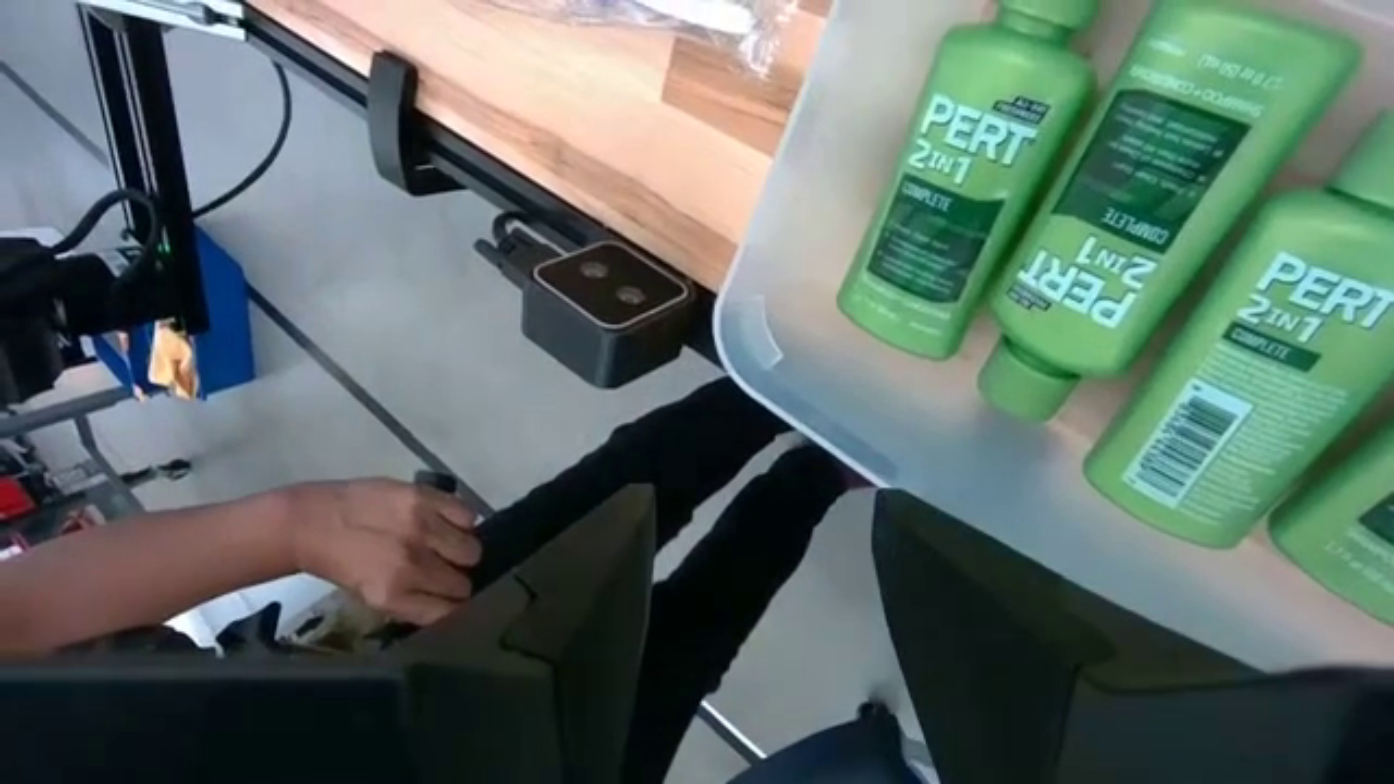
Which is further off, the round cap near (1024, 388) or the green bottle near (1275, 366)?
Answer: The round cap
How wide is the round cap near (1024, 388), for grasping purposes, in cm?
Answer: 1.5 cm
